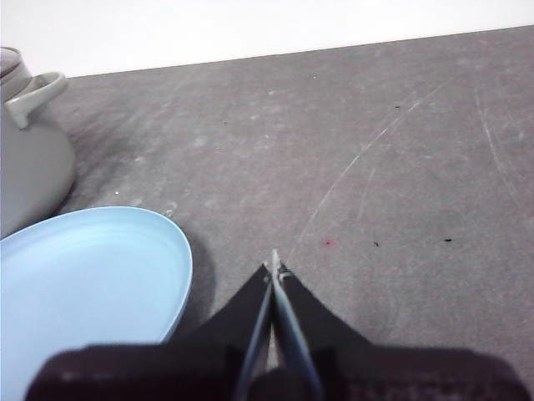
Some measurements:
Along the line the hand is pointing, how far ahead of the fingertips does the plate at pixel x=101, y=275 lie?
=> 13.7 centimeters along the approach axis.
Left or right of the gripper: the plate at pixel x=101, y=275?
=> Hmm, left.
